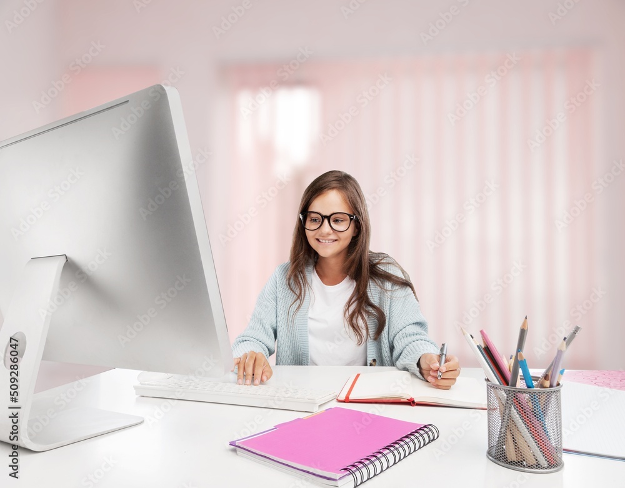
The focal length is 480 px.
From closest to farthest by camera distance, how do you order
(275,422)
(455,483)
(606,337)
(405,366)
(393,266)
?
(455,483)
(275,422)
(405,366)
(393,266)
(606,337)

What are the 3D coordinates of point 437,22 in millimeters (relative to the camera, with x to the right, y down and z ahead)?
(766, -1353, 2920)

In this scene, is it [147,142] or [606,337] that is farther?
[606,337]

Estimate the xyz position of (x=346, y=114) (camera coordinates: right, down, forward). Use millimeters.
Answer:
(217, -828, 3041)

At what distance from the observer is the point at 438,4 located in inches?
115

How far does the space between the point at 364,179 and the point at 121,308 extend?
8.02 ft

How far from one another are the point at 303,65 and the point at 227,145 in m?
0.71

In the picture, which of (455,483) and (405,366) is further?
(405,366)

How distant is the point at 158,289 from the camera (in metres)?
0.65

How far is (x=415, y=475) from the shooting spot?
1.97 feet

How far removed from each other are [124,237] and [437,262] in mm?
2530

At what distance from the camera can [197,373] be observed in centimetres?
66

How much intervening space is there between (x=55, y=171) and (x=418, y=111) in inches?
103

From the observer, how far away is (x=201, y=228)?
1.97ft

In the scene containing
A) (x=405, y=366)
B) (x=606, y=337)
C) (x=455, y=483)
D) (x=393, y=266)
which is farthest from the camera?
(x=606, y=337)

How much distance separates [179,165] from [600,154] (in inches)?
118

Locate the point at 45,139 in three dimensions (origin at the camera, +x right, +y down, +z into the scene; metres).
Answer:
(-0.40, -0.16, 0.71)

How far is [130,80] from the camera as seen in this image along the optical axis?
10.5 feet

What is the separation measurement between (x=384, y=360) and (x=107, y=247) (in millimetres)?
1044

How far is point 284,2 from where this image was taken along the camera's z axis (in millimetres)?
3047

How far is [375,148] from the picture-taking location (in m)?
3.01

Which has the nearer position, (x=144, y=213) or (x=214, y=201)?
(x=144, y=213)

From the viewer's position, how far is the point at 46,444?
693 mm
